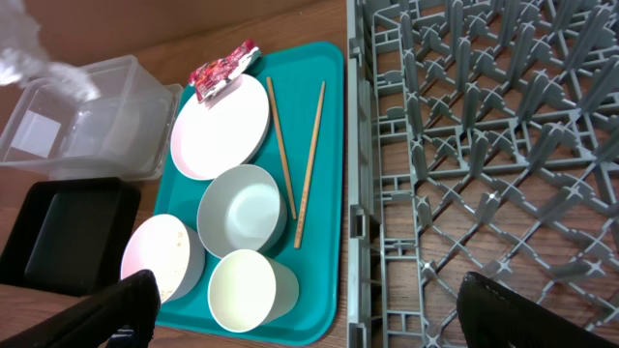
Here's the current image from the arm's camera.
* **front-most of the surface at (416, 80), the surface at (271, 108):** The surface at (416, 80)
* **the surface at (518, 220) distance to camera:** 30.6 cm
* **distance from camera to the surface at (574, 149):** 30.3 cm
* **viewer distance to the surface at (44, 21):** 68.2 cm
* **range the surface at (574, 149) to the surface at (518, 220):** 8.7 cm
